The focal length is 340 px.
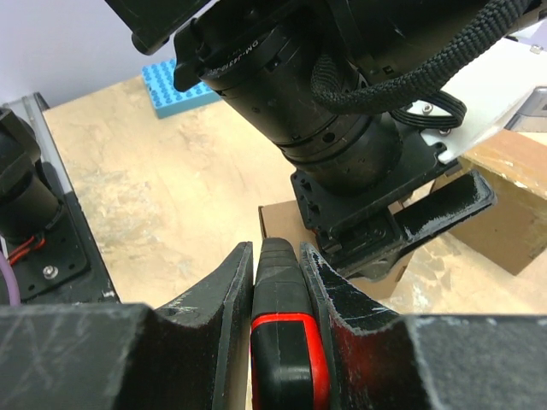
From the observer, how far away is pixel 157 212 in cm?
40.2

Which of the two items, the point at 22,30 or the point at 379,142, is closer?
the point at 379,142

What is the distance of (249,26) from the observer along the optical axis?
118 millimetres

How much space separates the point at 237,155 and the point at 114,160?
0.172 m

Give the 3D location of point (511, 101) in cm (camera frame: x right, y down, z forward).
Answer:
(10.6, -5.0, 15.2)

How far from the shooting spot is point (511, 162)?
283 millimetres

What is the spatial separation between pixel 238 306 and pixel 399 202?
0.139 m

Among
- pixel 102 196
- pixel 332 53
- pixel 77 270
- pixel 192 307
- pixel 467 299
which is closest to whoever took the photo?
pixel 192 307

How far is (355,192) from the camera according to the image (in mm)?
189

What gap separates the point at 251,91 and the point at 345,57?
0.127 feet

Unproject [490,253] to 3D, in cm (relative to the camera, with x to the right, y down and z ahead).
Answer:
(21.2, 4.4, 33.6)

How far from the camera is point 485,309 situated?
31.1cm

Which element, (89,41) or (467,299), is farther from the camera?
(89,41)

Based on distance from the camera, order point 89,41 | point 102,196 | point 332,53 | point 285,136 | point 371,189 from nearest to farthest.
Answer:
point 332,53, point 285,136, point 371,189, point 102,196, point 89,41

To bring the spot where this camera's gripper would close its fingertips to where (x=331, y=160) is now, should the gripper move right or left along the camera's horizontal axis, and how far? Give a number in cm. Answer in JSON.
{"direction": "right", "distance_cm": 2.6}

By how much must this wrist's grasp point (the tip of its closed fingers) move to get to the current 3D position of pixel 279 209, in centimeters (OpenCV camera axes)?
(0.1, -1.8, 11.0)

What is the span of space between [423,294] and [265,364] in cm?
28.7

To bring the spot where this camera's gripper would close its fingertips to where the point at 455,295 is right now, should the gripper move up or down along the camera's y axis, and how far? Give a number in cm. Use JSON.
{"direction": "down", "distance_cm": 6.4}

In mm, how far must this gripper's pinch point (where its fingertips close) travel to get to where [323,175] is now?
52

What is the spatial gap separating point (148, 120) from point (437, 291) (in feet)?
1.490

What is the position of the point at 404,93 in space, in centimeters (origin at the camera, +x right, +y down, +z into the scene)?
(3.7, -3.5, 9.9)

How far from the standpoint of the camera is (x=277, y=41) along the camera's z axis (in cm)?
11.8

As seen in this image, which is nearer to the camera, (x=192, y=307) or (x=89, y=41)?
(x=192, y=307)

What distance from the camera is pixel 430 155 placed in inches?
6.77

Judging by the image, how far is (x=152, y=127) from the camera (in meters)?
0.500

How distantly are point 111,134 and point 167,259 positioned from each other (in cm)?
24.9

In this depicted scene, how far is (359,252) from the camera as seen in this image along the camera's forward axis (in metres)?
0.195
